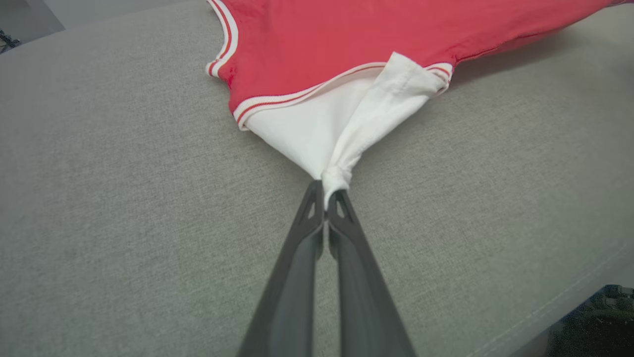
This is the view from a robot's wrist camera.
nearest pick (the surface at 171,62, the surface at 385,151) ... The surface at 385,151
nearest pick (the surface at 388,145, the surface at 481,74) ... The surface at 388,145
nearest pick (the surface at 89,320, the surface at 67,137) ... The surface at 89,320
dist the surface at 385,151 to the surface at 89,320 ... 20.6 cm
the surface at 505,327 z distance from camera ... 13.6 cm
